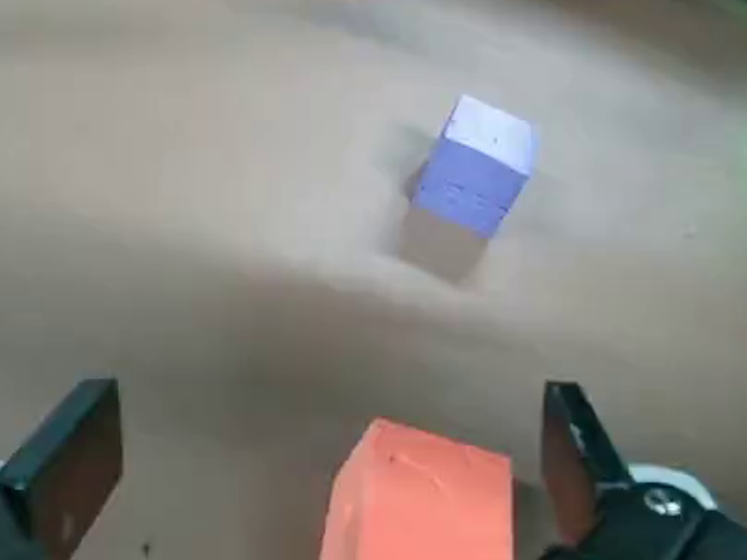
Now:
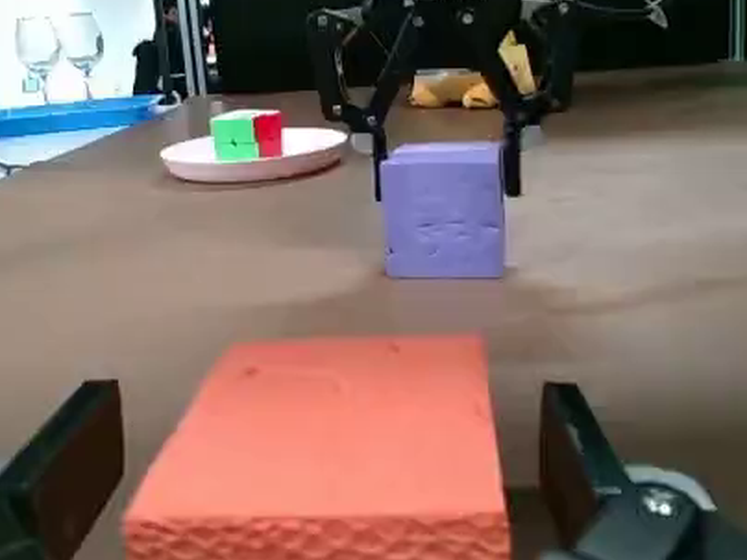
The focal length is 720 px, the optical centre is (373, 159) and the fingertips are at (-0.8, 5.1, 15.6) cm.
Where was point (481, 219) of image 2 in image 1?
[499, 202]
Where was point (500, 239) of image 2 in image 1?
[502, 216]
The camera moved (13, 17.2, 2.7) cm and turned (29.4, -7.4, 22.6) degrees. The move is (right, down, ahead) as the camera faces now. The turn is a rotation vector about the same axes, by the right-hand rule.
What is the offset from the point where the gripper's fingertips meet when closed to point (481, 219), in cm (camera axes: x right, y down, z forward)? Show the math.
Same point in image 1: (499, 202)
Lens distortion: small
Without the rotation = (499, 202) rotated by (-29.4, 7.4, -22.6) degrees = (718, 532)
Disparity in y = 532 − 219 = 313 px
Pixels from centre = 532 − 159 = 373 px
Depth = (focal length × move down − pixels from centre × move ahead) ÷ disparity = (720 × 17.2 − 373 × 2.7) ÷ 313 = (12384 − 1007.1) ÷ 313 = 11376.9 ÷ 313 = 36.3 cm
Right of the camera = (x − centre x) × depth ÷ focal length = (481 − 373) × 36.3 ÷ 720 = 5.4 cm
Down from the camera = (y − centre y) × depth ÷ focal length = (219 − 159) × 36.3 ÷ 720 = 3.0 cm
From the fingertips = (right, down, depth) − fingertips = (5.4, 3.0, 36.3) − (-0.8, 5.1, 15.6) = (6.2, -2.1, 20.7) cm
Between the fingers? no
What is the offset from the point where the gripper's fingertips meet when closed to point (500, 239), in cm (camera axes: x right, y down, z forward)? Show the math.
Same point in image 1: (502, 216)
Lens distortion: small
Without the rotation = (502, 216) rotated by (-29.4, 7.4, -22.6) degrees = (731, 548)
Disparity in y = 548 − 239 = 309 px
Pixels from centre = 548 − 159 = 389 px
Depth = (focal length × move down − pixels from centre × move ahead) ÷ disparity = (720 × 17.2 − 389 × 2.7) ÷ 309 = (12384 − 1050.3) ÷ 309 = 11333.7 ÷ 309 = 36.7 cm
Right of the camera = (x − centre x) × depth ÷ focal length = (500 − 373) × 36.7 ÷ 720 = 6.5 cm
Down from the camera = (y − centre y) × depth ÷ focal length = (239 − 159) × 36.7 ÷ 720 = 4.1 cm
From the fingertips = (right, down, depth) − fingertips = (6.5, 4.1, 36.7) − (-0.8, 5.1, 15.6) = (7.3, -1.0, 21.1) cm
Between the fingers? no
